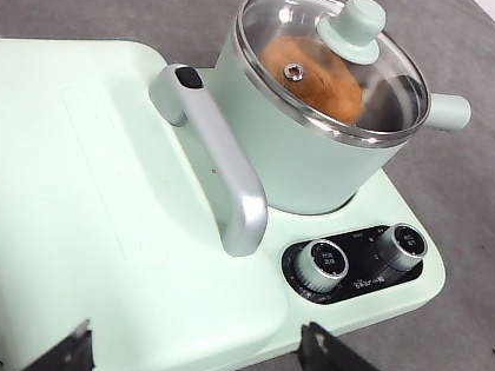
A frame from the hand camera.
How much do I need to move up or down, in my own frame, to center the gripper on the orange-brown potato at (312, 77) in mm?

up by 29mm

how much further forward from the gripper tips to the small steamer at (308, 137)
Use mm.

246mm

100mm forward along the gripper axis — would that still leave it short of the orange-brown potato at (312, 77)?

yes

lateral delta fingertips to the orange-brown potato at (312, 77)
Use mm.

right by 79mm

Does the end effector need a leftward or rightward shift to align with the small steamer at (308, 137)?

right

